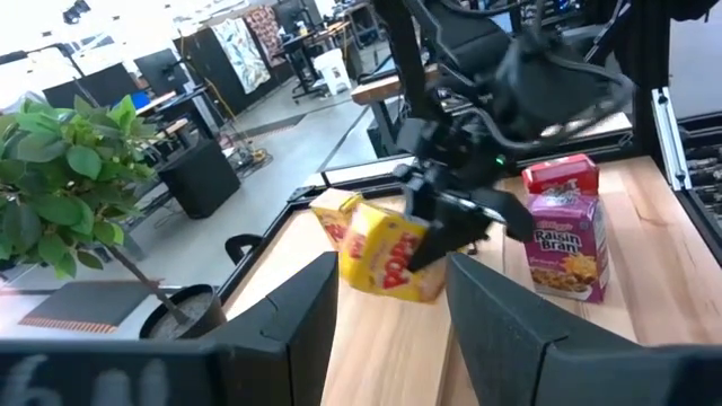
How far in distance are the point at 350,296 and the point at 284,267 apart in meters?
0.245

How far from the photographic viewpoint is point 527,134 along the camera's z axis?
318 mm

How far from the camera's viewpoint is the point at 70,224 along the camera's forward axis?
14.26 inches

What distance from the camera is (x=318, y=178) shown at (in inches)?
41.04

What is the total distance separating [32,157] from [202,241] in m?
3.055

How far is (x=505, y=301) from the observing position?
74 millimetres

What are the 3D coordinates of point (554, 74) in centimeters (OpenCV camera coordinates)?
(15.0, -10.3, 28.5)

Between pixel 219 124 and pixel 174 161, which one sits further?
pixel 219 124

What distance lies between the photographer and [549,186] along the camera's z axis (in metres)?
0.446

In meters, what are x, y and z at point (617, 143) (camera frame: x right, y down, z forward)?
(0.454, -0.112, 0.648)

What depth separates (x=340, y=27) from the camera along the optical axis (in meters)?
5.722

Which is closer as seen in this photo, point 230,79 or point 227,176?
point 227,176

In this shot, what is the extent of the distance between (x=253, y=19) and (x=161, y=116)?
77.24 inches

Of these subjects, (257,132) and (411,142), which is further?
(257,132)

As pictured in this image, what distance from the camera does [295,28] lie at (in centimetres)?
568.8

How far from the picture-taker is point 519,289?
0.262ft

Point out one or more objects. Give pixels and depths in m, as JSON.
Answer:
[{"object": "pink Raisin Bran box", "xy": [564, 241], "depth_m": 0.394}, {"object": "red box", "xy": [561, 174], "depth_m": 0.441}]

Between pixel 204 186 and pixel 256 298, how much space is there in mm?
3330
